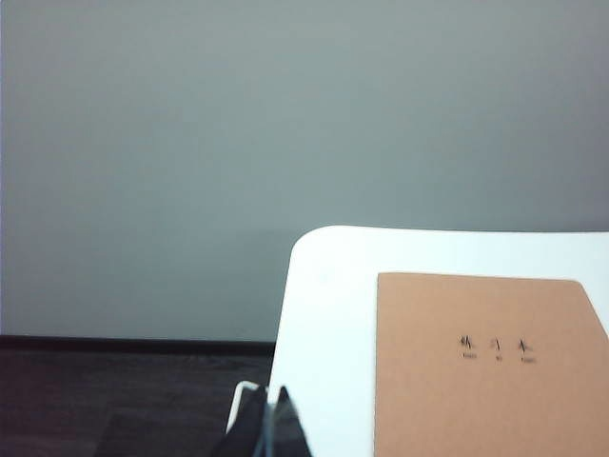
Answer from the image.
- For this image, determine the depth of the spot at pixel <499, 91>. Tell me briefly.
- Somewhere near 71.7 cm.
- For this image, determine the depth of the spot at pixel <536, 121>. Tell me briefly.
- Somewhere near 74.0 cm.
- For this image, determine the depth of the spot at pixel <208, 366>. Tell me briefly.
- Somewhere near 119.1 cm.
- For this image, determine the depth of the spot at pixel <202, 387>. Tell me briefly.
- Somewhere near 113.9 cm.
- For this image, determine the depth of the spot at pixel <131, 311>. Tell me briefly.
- Somewhere near 114.2 cm.
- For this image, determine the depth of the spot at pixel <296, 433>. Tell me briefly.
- Somewhere near 8.1 cm.
